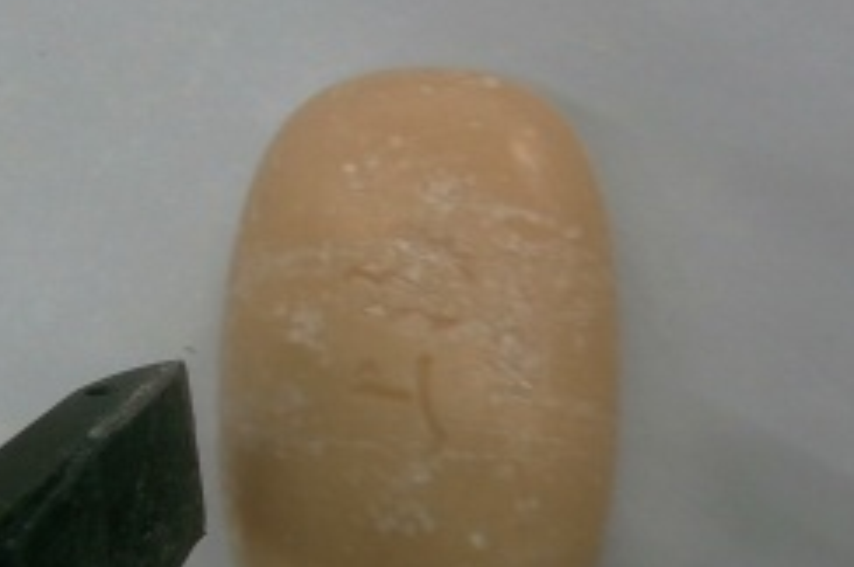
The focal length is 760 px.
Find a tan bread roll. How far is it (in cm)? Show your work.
Position in the image: (421, 355)
Edges: (225, 378), (614, 378)
Apparent size = 614 − 225 = 389 px
Physical size ≈ 5.4 cm
Depth = focal length × physical size ÷ apparent size = 760 × 5.4 ÷ 389 = 10.6 cm
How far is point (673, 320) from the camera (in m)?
0.127
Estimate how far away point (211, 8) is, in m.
0.138
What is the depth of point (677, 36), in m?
0.134
